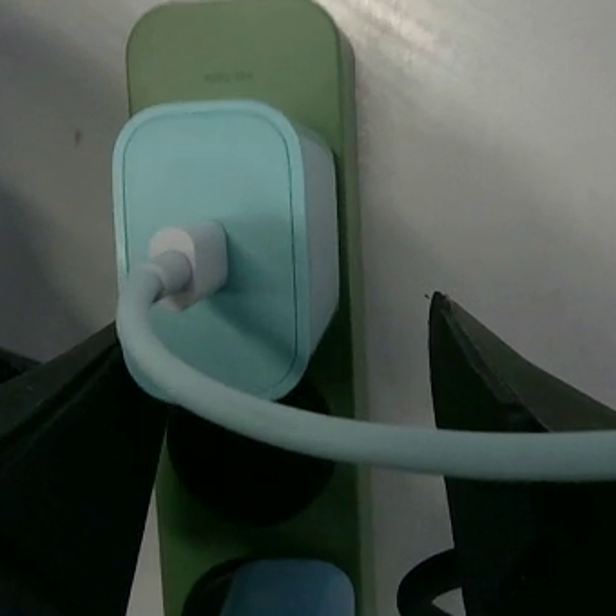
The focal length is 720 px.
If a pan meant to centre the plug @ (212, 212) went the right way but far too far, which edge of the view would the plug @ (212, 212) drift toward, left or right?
right
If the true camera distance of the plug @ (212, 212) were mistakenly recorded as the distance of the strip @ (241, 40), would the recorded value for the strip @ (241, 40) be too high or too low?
too low
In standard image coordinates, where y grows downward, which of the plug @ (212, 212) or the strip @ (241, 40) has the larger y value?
the plug
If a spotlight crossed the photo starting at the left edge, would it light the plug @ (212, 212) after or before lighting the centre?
before
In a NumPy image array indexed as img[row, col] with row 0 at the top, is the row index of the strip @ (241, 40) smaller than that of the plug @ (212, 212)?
yes
